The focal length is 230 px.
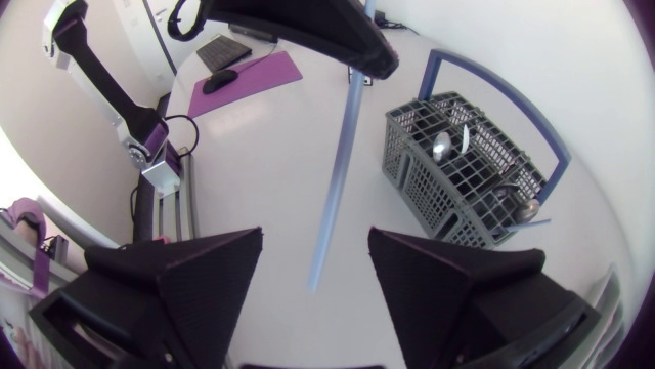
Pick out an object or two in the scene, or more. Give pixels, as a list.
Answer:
- blue utensil (343, 154)

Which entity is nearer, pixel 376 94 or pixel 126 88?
pixel 376 94

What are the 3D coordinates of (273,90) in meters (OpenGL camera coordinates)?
(-0.119, 0.219, -0.589)

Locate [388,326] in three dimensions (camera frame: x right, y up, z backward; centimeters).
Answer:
(8.9, -19.4, -23.8)

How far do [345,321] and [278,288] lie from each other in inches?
3.95

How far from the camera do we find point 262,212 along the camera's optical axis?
1.202 ft

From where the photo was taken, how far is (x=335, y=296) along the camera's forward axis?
27.3 cm

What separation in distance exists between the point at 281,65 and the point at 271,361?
2.434 ft

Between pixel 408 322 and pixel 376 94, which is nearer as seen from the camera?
pixel 408 322

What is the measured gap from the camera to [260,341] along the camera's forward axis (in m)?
0.24

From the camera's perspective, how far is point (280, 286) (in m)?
0.29

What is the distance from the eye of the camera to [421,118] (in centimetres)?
28.0

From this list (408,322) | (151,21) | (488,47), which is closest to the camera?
(408,322)

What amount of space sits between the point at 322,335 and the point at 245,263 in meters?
0.23

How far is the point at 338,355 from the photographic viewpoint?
0.22 metres

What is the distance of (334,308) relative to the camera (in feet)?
0.87

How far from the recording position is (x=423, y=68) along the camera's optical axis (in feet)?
1.94

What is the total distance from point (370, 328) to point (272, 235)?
19.6 centimetres
